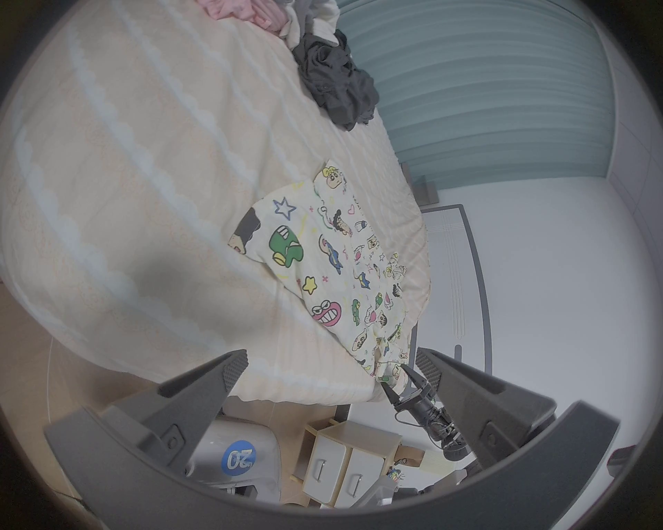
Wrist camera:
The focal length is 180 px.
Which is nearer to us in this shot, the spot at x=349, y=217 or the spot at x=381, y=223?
spot at x=349, y=217
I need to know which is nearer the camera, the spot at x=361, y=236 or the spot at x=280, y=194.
spot at x=280, y=194
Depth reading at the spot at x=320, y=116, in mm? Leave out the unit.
309
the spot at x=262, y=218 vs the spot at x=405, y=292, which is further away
spot at x=405, y=292
